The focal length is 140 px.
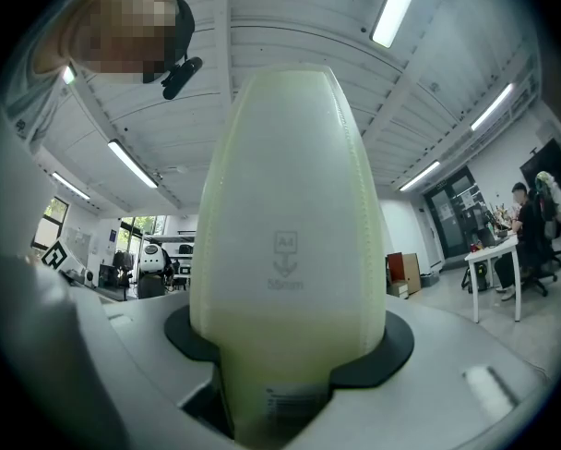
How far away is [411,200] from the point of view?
10.543 feet

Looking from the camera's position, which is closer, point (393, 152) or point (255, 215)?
point (255, 215)

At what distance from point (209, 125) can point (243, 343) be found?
224.1cm

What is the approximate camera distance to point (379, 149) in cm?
206.5

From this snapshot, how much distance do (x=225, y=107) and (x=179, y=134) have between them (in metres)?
0.944

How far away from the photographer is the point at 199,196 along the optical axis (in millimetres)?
3181

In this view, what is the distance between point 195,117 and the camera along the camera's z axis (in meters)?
1.378

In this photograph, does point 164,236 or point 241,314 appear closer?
point 241,314

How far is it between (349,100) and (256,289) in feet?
7.191

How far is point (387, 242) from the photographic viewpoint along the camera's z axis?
2782 millimetres

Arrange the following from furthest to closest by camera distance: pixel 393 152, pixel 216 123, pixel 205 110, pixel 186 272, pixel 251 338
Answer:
pixel 186 272 → pixel 393 152 → pixel 216 123 → pixel 205 110 → pixel 251 338

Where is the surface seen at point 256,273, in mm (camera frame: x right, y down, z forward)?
(-14, 29, 82)

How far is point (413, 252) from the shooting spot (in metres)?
2.627

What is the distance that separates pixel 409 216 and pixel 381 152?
86.32 inches

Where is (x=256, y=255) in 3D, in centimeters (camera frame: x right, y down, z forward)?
(-1.5, 1.9, 8.5)

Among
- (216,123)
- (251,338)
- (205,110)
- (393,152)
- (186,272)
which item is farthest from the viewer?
(186,272)

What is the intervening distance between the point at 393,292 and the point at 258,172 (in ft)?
10.943

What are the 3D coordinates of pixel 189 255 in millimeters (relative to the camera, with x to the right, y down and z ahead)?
(-1879, 641, 2598)

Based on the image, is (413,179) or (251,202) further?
(413,179)

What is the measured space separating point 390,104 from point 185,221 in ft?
34.789

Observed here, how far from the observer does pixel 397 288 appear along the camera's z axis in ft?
6.817

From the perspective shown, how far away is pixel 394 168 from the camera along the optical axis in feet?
8.482

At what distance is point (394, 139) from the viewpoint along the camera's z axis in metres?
1.792
